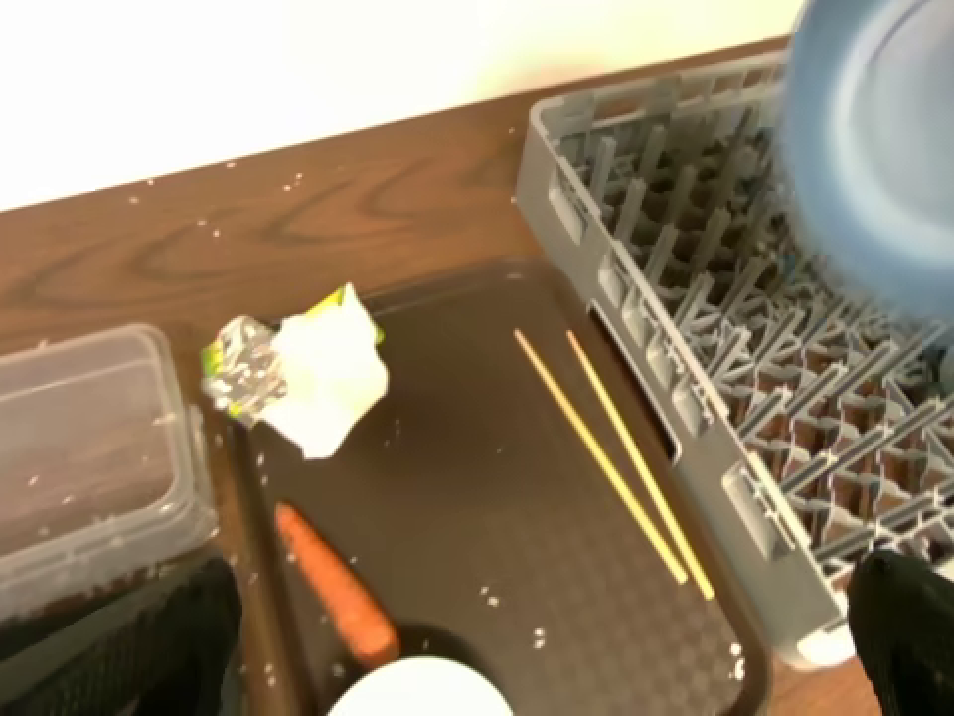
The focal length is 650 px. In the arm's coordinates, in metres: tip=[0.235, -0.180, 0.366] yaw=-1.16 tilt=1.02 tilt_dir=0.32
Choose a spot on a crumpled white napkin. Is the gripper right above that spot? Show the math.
Crumpled white napkin: at (334, 378)
Where the gripper would land: (454, 714)
Gap right in the image ≈ -0.108 m
Gap up in the image ≈ 0.220 m
Image right, in the arm's axes = (cos(yaw), sin(yaw)) = (cos(-1.16), sin(-1.16)) = (0.399, -0.917)
Image up, in the arm's axes = (-sin(yaw), cos(yaw)) = (0.917, 0.399)
Move = gap right * image right + gap up * image up = -0.108 * (0.399, -0.917) + 0.220 * (0.917, 0.399) = (0.159, 0.187) m
Goal = tip + move = (0.235, -0.180) + (0.159, 0.187) = (0.394, 0.007) m
Distance to move = sqrt(0.159^2 + 0.187^2) = 0.245 m
Lined up (within 0.02 m)? 0.245 >= 0.02, so no
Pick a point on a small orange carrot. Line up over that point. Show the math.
Small orange carrot: at (334, 595)
Where the gripper would land: (454, 714)
Gap right in the image ≈ -0.082 m
Gap up in the image ≈ 0.065 m
Image right, in the arm's axes = (cos(yaw), sin(yaw)) = (cos(-1.16), sin(-1.16)) = (0.399, -0.917)
Image up, in the arm's axes = (-sin(yaw), cos(yaw)) = (0.917, 0.399)
Move = gap right * image right + gap up * image up = -0.082 * (0.399, -0.917) + 0.065 * (0.917, 0.399) = (0.027, 0.101) m
Goal = tip + move = (0.235, -0.180) + (0.027, 0.101) = (0.262, -0.079) m
Distance to move = sqrt(0.027^2 + 0.101^2) = 0.105 m
Lined up to begin with (within 0.02 m)? 0.105 >= 0.02, so no
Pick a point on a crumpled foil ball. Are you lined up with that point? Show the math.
Crumpled foil ball: at (245, 358)
Where the gripper would land: (454, 714)
Gap right in the image ≈ -0.165 m
Gap up in the image ≈ 0.213 m
Image right, in the arm's axes = (cos(yaw), sin(yaw)) = (cos(-1.16), sin(-1.16)) = (0.399, -0.917)
Image up, in the arm's axes = (-sin(yaw), cos(yaw)) = (0.917, 0.399)
Move = gap right * image right + gap up * image up = -0.165 * (0.399, -0.917) + 0.213 * (0.917, 0.399) = (0.129, 0.236) m
Goal = tip + move = (0.235, -0.180) + (0.129, 0.236) = (0.364, 0.056) m
Distance to move = sqrt(0.129^2 + 0.236^2) = 0.269 m
Lined up (within 0.02 m)? 0.269 >= 0.02, so no
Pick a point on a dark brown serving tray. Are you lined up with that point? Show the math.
Dark brown serving tray: at (499, 520)
Where the gripper would land: (454, 714)
Gap right in the image ≈ 0.022 m
Gap up in the image ≈ 0.127 m
Image right, in the arm's axes = (cos(yaw), sin(yaw)) = (cos(-1.16), sin(-1.16)) = (0.399, -0.917)
Image up, in the arm's axes = (-sin(yaw), cos(yaw)) = (0.917, 0.399)
Move = gap right * image right + gap up * image up = 0.022 * (0.399, -0.917) + 0.127 * (0.917, 0.399) = (0.125, 0.030) m
Goal = tip + move = (0.235, -0.180) + (0.125, 0.030) = (0.360, -0.150) m
Distance to move = sqrt(0.125^2 + 0.030^2) = 0.129 m
Lined up (within 0.02 m)? 0.129 >= 0.02, so no
